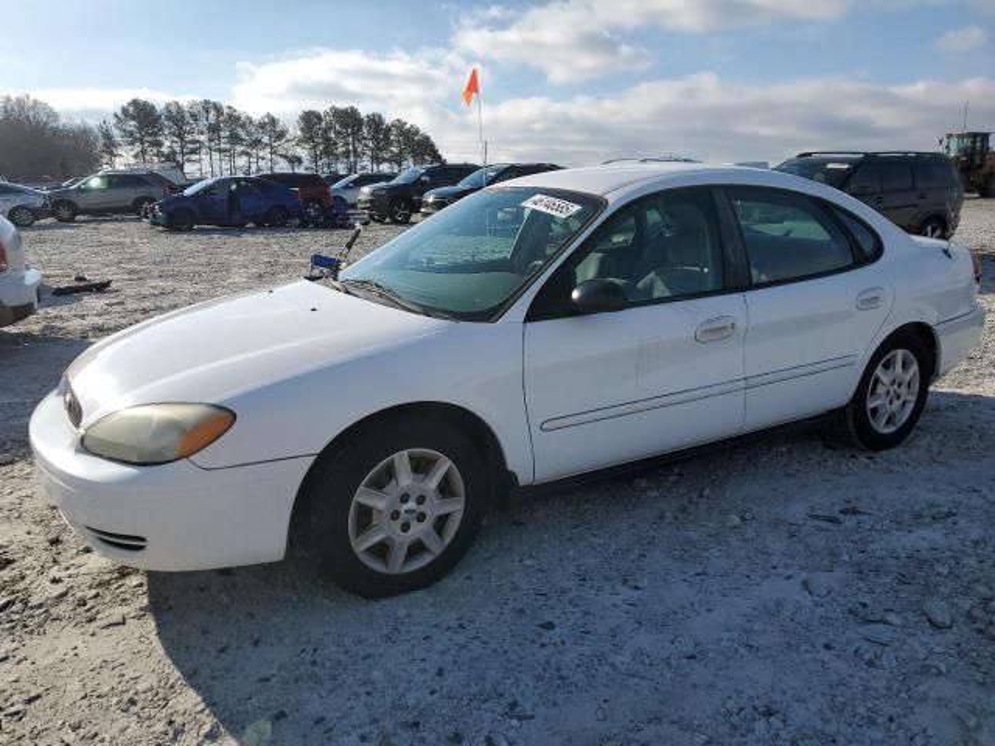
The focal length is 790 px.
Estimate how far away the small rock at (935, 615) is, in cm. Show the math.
Endpoints: (937, 598), (937, 628)
Real span ≈ 10.6 cm
Apparent span = 628 − 598 = 30 px
Distance = focal length × real span ÷ apparent span = 790 × 10.6 ÷ 30 = 279.1 cm
